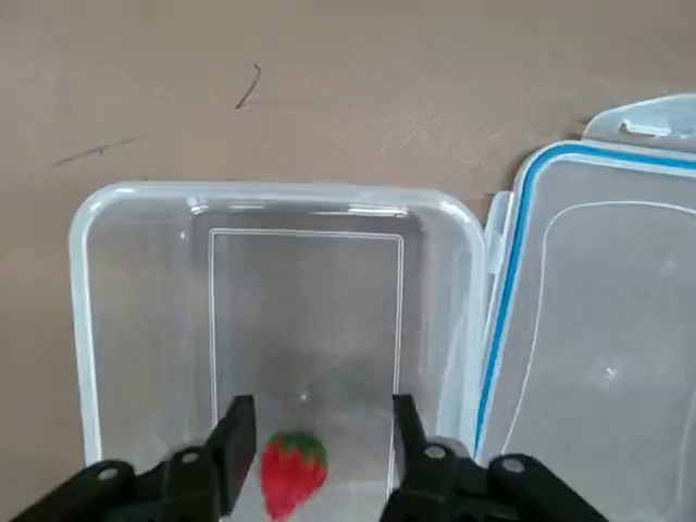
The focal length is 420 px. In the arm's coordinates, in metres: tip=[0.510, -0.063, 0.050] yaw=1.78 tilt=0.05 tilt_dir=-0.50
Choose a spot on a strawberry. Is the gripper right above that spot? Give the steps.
Strawberry: pixel (291, 474)
Going straight down, the gripper lands at: (335, 362)
Error right in the picture ≈ -0.018 m
Error up in the picture ≈ -0.042 m
Picture right, in the arm's axes = (cos(yaw), sin(yaw)) = (cos(1.78), sin(1.78)) = (-0.208, 0.978)
Picture up, in the arm's axes = (-sin(yaw), cos(yaw)) = (-0.978, -0.208)
Move = error right × picture right + error up × picture up = -0.018 × (-0.208, 0.978) + (-0.042) × (-0.978, -0.208) = (0.045, -0.009) m
New position = tip + move = (0.510, -0.063) + (0.045, -0.009) = (0.555, -0.072) m
Length of the move = √(0.045² + (-0.009)²) = 0.046 m
Lined up (within 0.02 m)? 0.046 ≥ 0.02, so no
